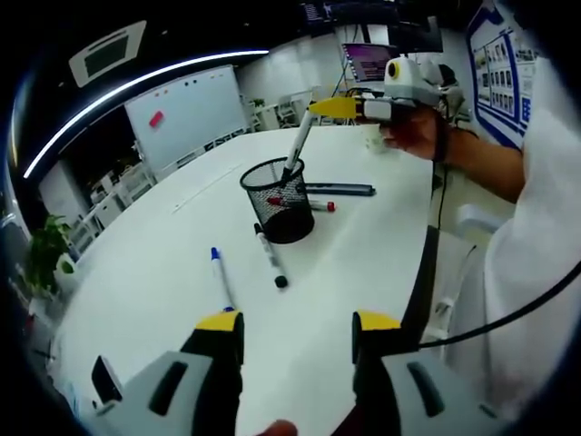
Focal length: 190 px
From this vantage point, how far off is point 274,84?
412.1 centimeters

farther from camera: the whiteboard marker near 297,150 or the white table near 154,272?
the white table

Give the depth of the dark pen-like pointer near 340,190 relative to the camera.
33.6 centimeters

